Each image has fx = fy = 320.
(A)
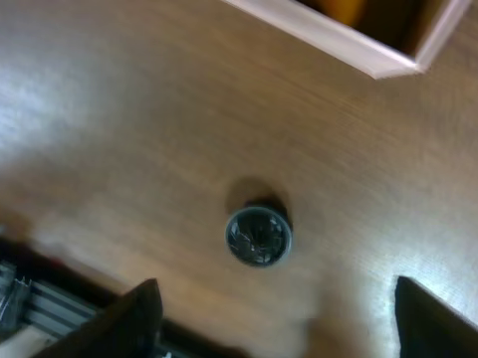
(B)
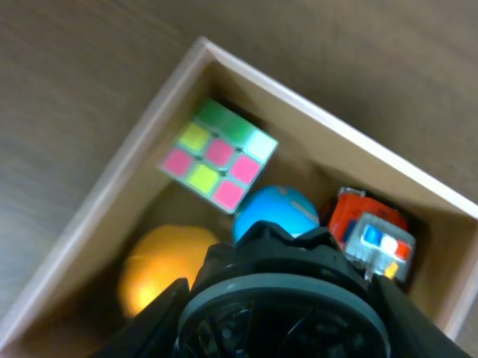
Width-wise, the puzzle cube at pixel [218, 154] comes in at 62 millimetres.
